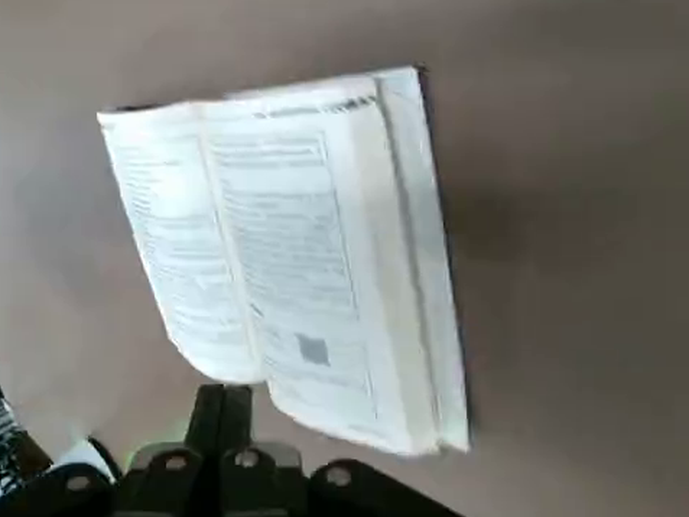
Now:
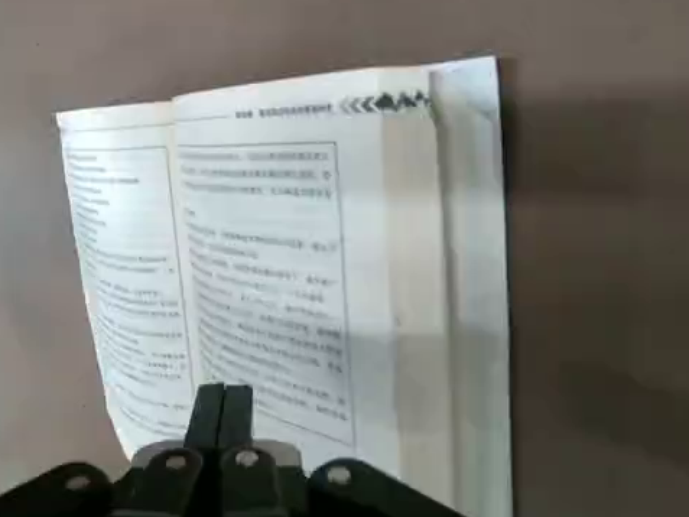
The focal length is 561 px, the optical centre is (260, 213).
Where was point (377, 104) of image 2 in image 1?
[346, 107]
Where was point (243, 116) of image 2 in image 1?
[259, 116]
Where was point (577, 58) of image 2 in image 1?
[461, 70]
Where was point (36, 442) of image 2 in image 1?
[99, 381]
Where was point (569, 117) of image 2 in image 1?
[462, 105]
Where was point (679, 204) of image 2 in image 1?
[523, 153]
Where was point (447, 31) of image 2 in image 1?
[385, 52]
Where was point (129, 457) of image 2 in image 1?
[195, 367]
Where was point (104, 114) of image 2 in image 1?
[145, 118]
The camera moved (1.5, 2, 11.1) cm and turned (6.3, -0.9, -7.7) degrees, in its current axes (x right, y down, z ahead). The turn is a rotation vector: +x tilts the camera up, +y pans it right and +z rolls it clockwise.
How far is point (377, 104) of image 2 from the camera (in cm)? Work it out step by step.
Match in image 1: (346, 107)
Lens distortion: small
Without the rotation = (346, 107) rotated by (-6.3, 0.9, 7.7) degrees = (363, 182)
Parallax in y = 182 - 104 = 78 px
Pixels from centre = 182 - 213 = -31 px
Depth = (focal length × move down - pixels from centre × move ahead) / parallax = (561 × 2 - (-31) × 11.1) / 78 = (1122 - (-344.1)) / 78 = 1466.1 / 78 = 18.8 cm
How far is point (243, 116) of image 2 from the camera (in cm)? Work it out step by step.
Match in image 1: (259, 116)
Lens distortion: small
Without the rotation = (259, 116) rotated by (-6.3, 0.9, 7.7) degrees = (276, 180)
Parallax in y = 180 - 116 = 64 px
Pixels from centre = 180 - 213 = -33 px
Depth = (focal length × move down - pixels from centre × move ahead) / parallax = (561 × 2 - (-33) × 11.1) / 64 = (1122 - (-366.3)) / 64 = 1488.3 / 64 = 23.3 cm
